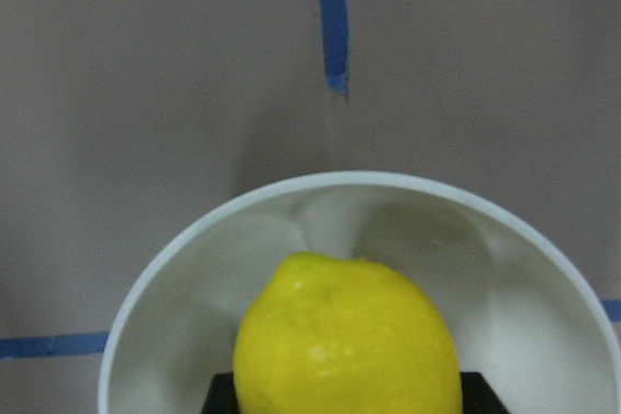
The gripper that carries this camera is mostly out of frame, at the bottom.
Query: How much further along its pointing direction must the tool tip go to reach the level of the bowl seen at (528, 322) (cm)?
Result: 1.5 cm
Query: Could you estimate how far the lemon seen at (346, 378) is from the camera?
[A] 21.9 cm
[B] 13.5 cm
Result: B
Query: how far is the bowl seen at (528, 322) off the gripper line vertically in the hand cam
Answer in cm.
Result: 1.9 cm up
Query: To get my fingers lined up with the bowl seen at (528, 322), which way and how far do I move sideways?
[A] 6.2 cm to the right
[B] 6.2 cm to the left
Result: A
